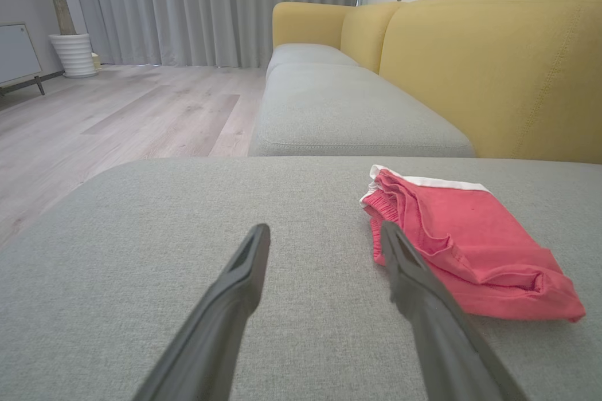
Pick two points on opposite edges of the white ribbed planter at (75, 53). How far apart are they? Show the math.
True size ≈ 27.2 cm
Edge pixels: (59, 57), (91, 51)
Size in pixels = √((91 − 59)² + (57 − 51)²) = 33 px
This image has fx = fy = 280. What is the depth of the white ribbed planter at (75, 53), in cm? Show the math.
Distance = focal length × true size ÷ size in pixels = 280 × 27.2 ÷ 33 = 230.8 cm
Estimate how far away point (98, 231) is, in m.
0.290
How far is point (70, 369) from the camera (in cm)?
17.7
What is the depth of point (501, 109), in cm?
65.9
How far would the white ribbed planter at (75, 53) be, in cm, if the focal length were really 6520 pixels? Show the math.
Distance = focal length × true size ÷ size in pixels = 6520 × 27.2 ÷ 33 = 5374.1 cm
